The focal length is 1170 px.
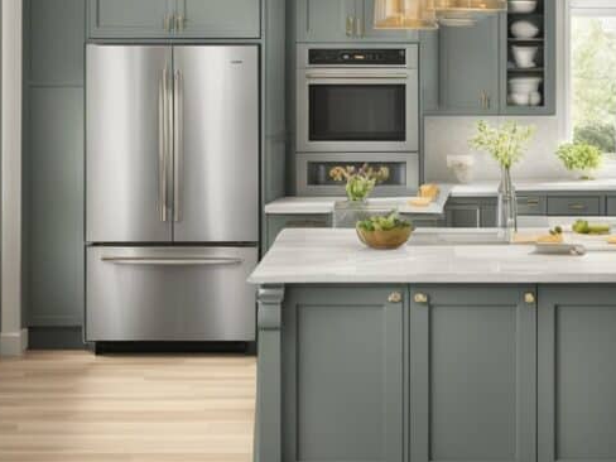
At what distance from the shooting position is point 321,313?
13.0 ft

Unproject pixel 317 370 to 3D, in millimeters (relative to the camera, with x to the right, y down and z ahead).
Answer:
(34, 468, 3979)

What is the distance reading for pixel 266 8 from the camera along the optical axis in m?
6.82

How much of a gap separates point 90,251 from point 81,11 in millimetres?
1390

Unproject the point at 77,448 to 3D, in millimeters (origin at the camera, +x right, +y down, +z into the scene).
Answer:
(-926, 880, 4913)

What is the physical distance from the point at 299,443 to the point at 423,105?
3.54 metres

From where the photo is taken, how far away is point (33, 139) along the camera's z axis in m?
7.02

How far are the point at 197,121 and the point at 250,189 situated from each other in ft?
1.60

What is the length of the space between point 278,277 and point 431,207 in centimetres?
288

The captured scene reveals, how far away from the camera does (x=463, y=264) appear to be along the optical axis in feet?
13.0

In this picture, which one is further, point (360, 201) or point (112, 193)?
point (112, 193)

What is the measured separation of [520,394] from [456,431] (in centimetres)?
25

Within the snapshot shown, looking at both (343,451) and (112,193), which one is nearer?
(343,451)

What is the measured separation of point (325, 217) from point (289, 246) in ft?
7.42

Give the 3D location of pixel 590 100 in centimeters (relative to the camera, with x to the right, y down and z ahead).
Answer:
(197, -91, 806)

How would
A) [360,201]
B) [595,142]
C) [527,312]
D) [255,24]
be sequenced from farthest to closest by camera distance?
[595,142] → [255,24] → [360,201] → [527,312]

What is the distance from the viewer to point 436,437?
396 cm

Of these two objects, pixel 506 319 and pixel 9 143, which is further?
pixel 9 143

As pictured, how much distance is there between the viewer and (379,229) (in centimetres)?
428

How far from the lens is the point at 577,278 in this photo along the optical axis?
12.3ft

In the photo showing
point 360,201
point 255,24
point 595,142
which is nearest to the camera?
point 360,201

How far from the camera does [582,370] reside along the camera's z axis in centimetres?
389

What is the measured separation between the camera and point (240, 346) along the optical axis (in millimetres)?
6909
